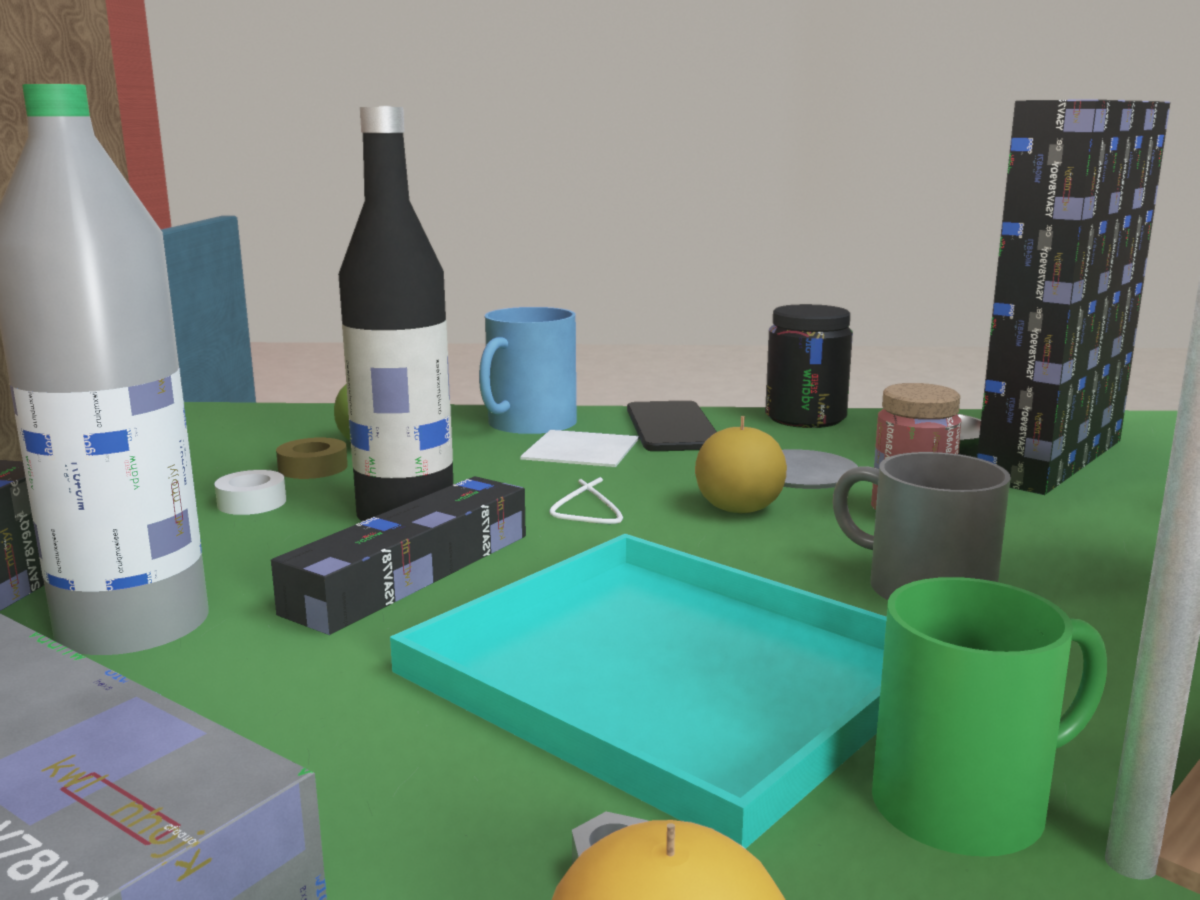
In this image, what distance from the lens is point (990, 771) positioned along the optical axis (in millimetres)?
433

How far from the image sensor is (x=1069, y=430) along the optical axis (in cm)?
88.0

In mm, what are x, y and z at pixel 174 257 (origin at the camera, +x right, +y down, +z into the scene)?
(-795, -360, 1998)

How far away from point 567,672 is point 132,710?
22.7 cm

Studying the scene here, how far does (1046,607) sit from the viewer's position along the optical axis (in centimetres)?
46.1

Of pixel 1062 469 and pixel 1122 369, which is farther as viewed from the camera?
pixel 1122 369

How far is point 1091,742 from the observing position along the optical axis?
0.525m

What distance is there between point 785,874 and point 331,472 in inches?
23.37

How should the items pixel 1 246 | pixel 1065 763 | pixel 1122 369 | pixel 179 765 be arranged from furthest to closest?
pixel 1122 369 → pixel 1 246 → pixel 1065 763 → pixel 179 765

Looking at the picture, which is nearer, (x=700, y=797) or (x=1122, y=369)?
(x=700, y=797)

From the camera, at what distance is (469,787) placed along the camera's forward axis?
491 mm

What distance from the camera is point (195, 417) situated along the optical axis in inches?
43.29

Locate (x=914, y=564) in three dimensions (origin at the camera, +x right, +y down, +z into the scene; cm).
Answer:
(19.4, 7.1, 65.9)

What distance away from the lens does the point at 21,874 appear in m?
0.349

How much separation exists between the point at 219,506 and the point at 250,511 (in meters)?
0.028

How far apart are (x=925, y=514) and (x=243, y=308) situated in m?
1.986

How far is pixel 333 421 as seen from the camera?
1.084 m
